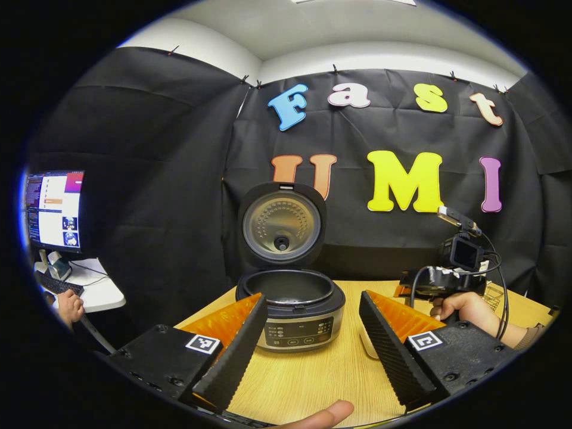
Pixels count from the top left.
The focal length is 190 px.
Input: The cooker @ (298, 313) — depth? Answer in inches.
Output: 10.2 in
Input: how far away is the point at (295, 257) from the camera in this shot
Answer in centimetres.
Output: 47.3 cm
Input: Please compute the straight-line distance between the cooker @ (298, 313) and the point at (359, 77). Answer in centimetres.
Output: 119.0 cm
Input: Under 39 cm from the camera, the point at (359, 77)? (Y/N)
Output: N
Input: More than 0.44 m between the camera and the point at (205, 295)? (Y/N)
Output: Y
